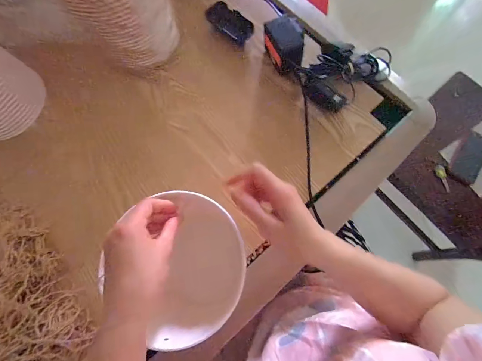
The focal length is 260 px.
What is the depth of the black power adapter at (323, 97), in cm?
47.2
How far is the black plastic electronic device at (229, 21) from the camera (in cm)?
54.4
